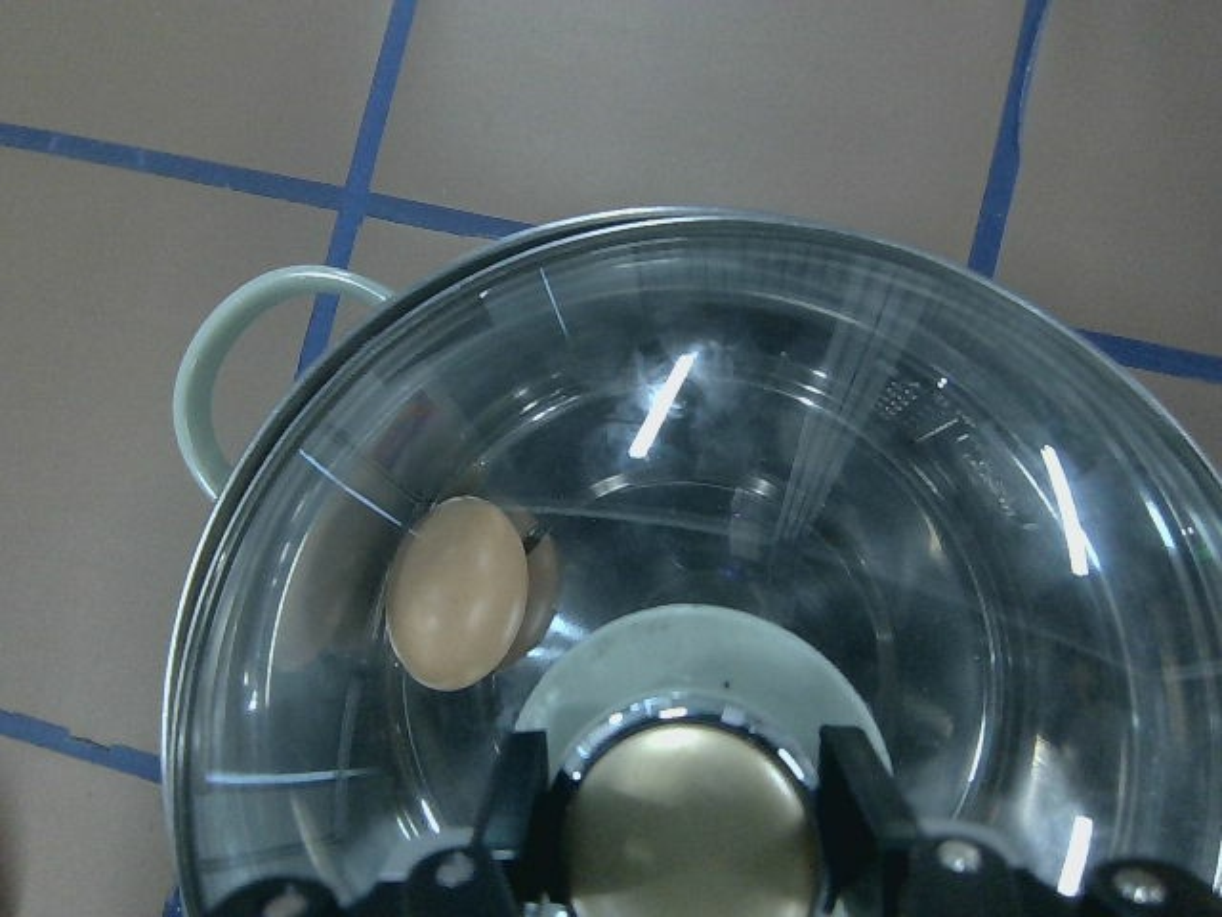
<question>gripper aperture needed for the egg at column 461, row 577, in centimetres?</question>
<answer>4.1 cm</answer>
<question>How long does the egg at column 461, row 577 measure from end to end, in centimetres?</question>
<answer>5.8 cm</answer>
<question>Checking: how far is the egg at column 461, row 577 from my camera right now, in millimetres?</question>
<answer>264 mm</answer>
